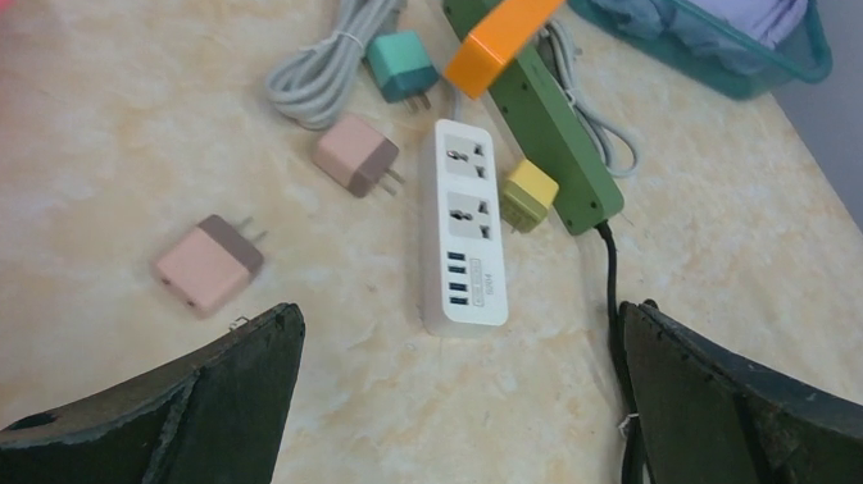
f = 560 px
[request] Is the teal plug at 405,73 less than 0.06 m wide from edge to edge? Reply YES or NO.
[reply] YES
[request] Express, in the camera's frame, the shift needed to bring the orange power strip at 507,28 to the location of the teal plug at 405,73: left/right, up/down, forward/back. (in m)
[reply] left: 0.074 m, down: 0.020 m, forward: 0.035 m
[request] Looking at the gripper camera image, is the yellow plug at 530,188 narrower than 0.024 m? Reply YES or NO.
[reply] NO
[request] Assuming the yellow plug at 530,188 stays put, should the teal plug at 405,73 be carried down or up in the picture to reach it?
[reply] down
